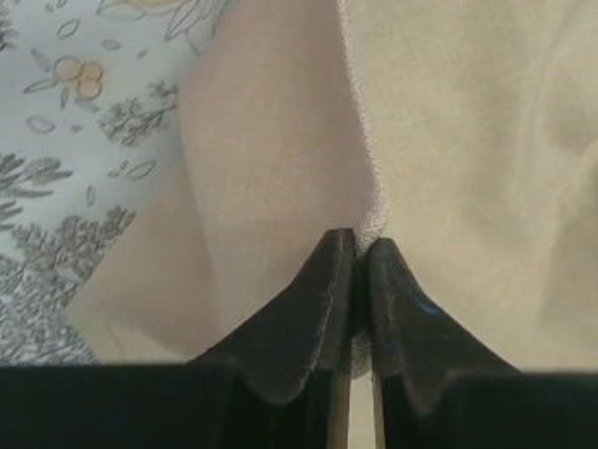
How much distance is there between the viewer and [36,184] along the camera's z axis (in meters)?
0.26

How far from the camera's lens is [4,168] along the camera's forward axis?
0.25 meters

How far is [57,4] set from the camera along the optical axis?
0.24 m

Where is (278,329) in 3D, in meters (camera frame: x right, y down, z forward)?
(-0.003, 0.014, 0.092)

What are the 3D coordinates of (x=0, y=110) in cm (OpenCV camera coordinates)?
(-10.5, -4.1, 24.6)

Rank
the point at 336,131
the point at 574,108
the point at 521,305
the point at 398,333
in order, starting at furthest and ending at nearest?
the point at 521,305
the point at 574,108
the point at 336,131
the point at 398,333

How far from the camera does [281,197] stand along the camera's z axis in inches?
7.73

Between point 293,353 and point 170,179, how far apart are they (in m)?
0.19

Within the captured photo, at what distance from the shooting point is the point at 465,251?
30.3cm

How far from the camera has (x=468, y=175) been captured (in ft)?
0.96

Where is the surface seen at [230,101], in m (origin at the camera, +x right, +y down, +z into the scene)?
(-0.021, -0.038, 0.206)

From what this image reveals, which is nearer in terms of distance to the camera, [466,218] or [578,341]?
[466,218]

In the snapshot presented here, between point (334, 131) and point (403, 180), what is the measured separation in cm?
10.2

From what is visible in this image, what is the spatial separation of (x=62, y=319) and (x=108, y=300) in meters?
0.02

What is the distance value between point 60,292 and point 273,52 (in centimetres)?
13.4

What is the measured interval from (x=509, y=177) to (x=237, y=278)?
0.497ft

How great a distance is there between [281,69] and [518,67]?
12.5 centimetres

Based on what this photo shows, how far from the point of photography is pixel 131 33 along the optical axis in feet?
0.81

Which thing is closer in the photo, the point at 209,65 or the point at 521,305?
the point at 209,65

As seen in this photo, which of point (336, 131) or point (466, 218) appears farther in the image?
point (466, 218)

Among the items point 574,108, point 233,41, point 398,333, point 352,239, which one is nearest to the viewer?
point 398,333

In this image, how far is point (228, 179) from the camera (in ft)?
0.67

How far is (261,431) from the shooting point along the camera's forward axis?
4.5cm
